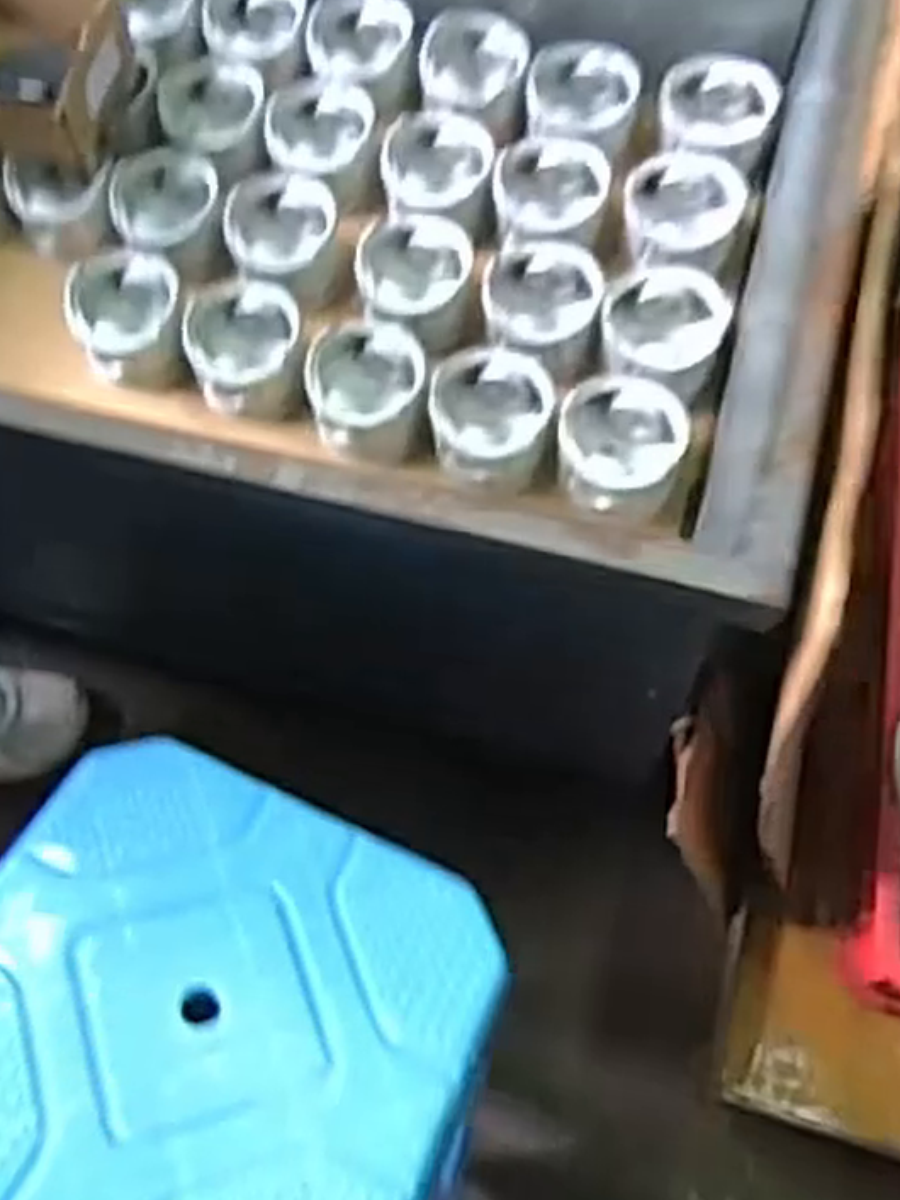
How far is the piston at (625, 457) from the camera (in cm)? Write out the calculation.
Edge pixels: (625, 375), (625, 522)
Actual size ~ 12.7 cm
Size in pixels = 522 - 375 = 147 px
Focal length ~ 1290 px
Distance = focal length * actual size / size in pixels = 1290 * 12.7 / 147 = 111.4 cm
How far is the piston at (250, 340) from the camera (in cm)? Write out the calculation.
Edge pixels: (241, 277), (241, 418)
Actual size ~ 13.0 cm
Size in pixels = 418 - 277 = 141 px
Distance = focal length * actual size / size in pixels = 1290 * 13.0 / 141 = 118.9 cm
